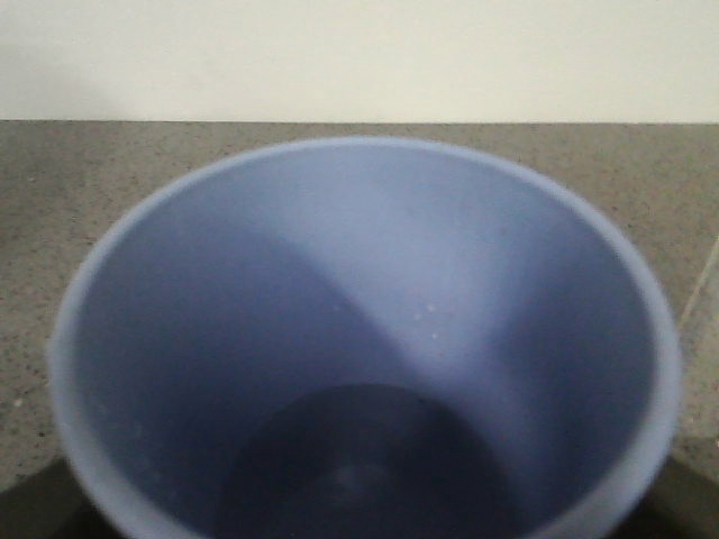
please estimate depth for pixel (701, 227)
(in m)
about 0.283 meters
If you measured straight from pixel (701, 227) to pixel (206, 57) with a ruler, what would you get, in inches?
about 12.3 inches
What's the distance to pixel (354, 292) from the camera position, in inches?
about 4.6 inches
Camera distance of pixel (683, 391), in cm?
about 20.1 centimeters
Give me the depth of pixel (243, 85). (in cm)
about 37.8 centimeters
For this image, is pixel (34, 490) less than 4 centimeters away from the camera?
no
